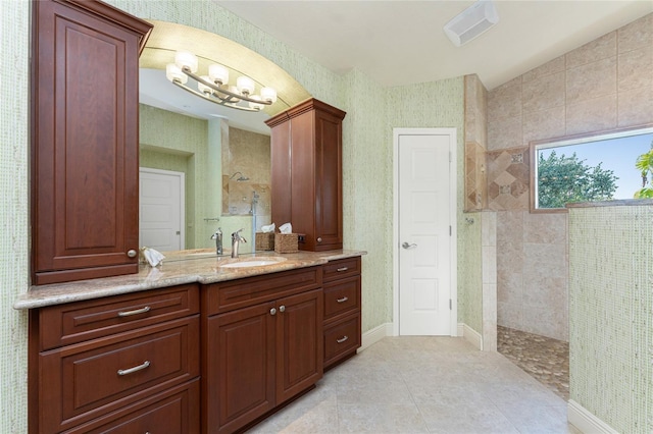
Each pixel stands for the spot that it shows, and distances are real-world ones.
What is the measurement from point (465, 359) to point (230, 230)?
2.39m

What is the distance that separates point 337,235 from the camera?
8.70ft

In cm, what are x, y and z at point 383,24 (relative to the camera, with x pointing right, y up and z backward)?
(44, 150, -218)

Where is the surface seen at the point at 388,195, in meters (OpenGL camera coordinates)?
(0.70, 0.25, -3.14)

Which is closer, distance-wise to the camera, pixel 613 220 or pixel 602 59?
pixel 613 220

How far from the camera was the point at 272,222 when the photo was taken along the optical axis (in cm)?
262

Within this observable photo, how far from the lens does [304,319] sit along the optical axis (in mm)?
1895

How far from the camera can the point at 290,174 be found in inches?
103

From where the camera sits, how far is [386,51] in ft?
8.30

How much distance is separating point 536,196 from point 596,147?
2.23 ft

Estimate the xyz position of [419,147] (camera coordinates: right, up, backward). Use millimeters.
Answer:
(1052, 787, -3145)

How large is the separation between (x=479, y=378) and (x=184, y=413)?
2116 millimetres

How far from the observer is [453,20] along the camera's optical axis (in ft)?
7.06

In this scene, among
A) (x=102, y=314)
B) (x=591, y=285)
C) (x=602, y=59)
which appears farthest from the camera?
(x=602, y=59)

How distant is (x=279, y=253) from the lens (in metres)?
2.40

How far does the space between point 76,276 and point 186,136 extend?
1166mm

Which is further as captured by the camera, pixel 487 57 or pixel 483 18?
pixel 487 57

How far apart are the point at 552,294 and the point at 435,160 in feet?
6.33

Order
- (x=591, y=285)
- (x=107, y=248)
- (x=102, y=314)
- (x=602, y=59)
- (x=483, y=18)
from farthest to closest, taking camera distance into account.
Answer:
(x=602, y=59)
(x=483, y=18)
(x=591, y=285)
(x=107, y=248)
(x=102, y=314)

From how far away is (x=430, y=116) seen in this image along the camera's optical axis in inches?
124

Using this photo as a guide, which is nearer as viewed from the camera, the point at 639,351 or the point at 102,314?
the point at 102,314

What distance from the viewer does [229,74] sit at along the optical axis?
2.30 metres

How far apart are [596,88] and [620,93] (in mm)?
201
